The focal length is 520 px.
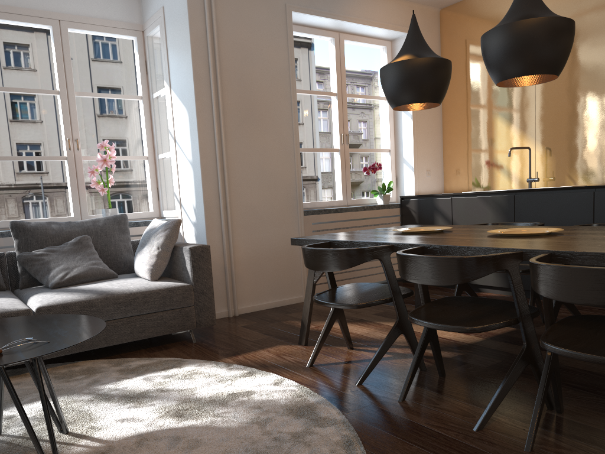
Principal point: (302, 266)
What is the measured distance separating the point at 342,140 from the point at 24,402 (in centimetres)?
362

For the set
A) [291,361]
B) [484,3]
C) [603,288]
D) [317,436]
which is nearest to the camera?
[603,288]

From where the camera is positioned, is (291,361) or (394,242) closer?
(394,242)

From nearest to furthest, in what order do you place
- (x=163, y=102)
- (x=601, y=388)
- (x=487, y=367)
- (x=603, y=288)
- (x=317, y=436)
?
1. (x=603, y=288)
2. (x=317, y=436)
3. (x=601, y=388)
4. (x=487, y=367)
5. (x=163, y=102)

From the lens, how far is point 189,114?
4086 millimetres

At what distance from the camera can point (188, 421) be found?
222 centimetres

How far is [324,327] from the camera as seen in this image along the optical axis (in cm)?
297

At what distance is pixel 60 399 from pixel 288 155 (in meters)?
2.72

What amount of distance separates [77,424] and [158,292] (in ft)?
3.90

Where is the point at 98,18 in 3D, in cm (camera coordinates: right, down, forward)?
(-173, -209, 442)

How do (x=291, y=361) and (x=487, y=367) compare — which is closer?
(x=487, y=367)

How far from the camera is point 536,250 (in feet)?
6.40

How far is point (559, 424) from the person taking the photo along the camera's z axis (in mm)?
2011

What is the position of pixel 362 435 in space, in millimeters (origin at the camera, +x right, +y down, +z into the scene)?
(231, 652, 2009)

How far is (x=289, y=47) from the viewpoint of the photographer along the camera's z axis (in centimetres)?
441

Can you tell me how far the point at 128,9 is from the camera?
15.0 ft

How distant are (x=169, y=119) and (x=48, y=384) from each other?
2.91 metres

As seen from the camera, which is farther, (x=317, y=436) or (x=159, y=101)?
(x=159, y=101)

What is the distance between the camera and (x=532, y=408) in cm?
217

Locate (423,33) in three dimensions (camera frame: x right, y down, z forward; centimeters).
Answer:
(124, -238, 535)

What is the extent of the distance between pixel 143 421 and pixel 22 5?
11.9ft

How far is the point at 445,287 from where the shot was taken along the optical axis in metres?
4.98

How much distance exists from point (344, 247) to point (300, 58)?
52.3 metres
